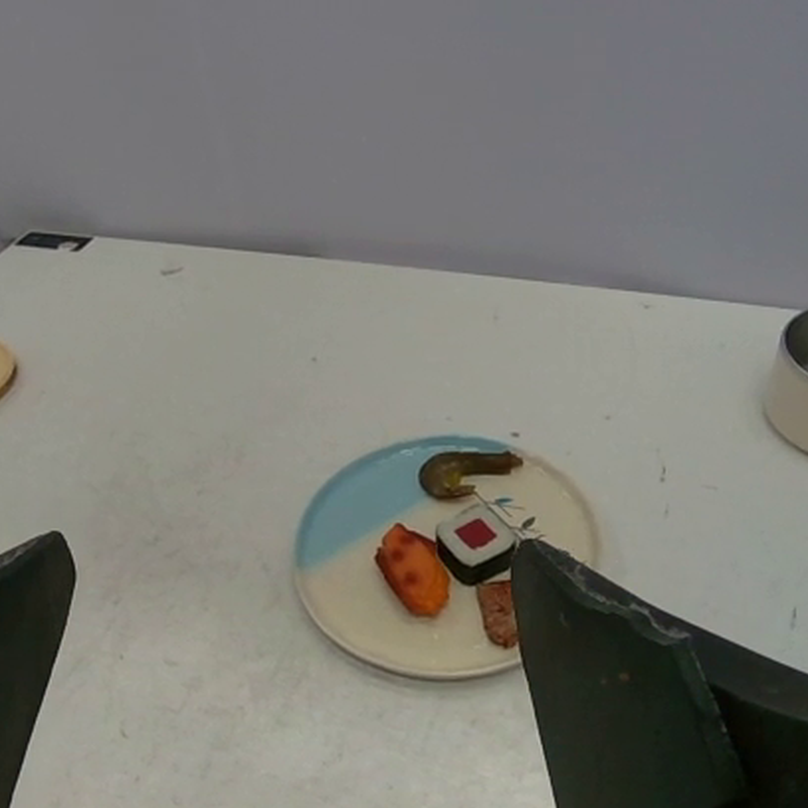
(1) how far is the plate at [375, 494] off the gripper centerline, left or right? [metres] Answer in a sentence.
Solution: Compared with the fingertips, the plate at [375, 494] sits off to the side by 0.045 m to the right.
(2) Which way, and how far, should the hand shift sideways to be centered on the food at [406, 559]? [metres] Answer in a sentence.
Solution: The lateral move that lines the hand up with the food at [406, 559] is 0.061 m to the right.
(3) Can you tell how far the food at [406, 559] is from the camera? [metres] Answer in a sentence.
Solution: The photo places the food at [406, 559] at a depth of 0.504 m.
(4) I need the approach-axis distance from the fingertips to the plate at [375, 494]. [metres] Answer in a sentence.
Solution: Along where the gripper points, the separation between its tips and the plate at [375, 494] is 0.271 m.
